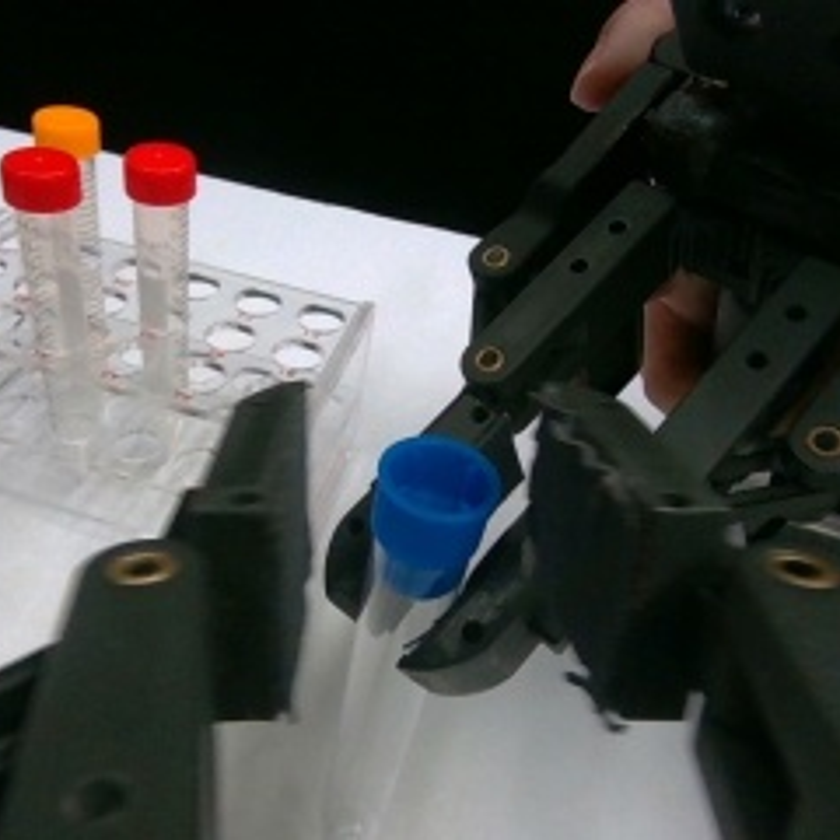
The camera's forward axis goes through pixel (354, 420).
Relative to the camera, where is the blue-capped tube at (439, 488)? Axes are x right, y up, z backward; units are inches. (0.5, -0.4, -4.1)
